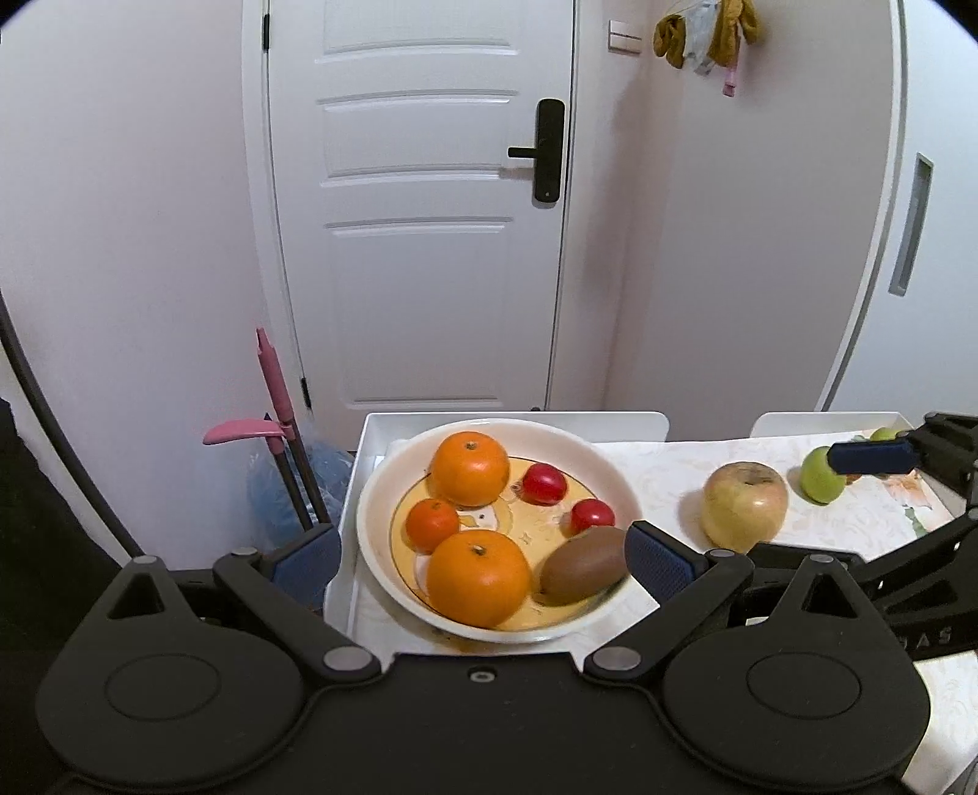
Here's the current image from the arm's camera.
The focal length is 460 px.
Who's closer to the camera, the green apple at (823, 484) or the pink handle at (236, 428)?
The green apple
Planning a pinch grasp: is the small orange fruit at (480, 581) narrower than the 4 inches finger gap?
Yes
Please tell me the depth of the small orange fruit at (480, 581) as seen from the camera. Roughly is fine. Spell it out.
Nine inches
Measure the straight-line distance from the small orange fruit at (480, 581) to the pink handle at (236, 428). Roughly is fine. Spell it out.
Fifteen inches
